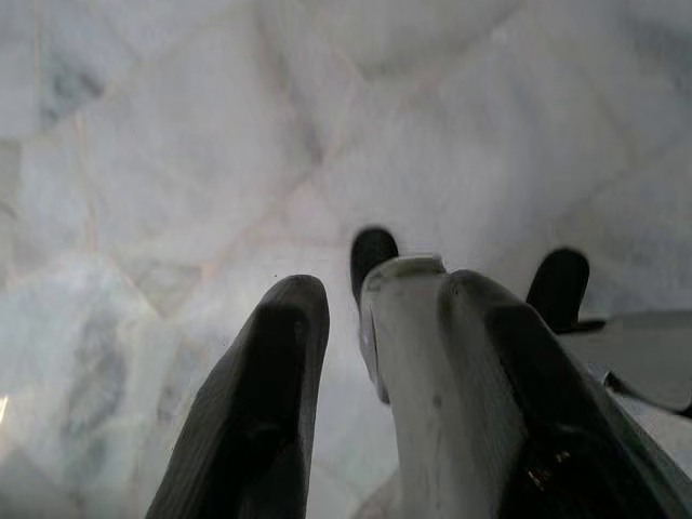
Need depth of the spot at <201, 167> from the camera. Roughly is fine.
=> ~0.66 m
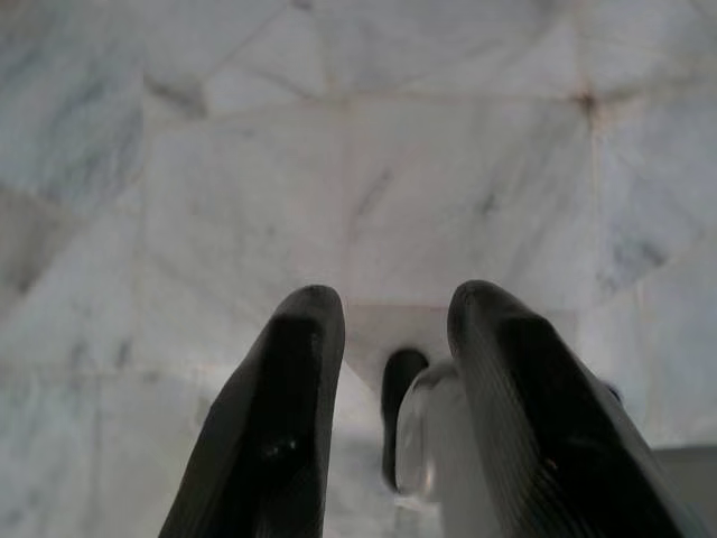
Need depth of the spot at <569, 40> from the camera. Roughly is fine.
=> ~0.74 m
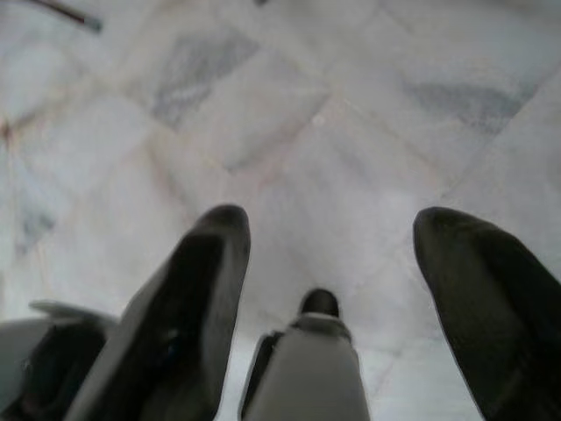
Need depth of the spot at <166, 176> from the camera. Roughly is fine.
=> ~0.72 m
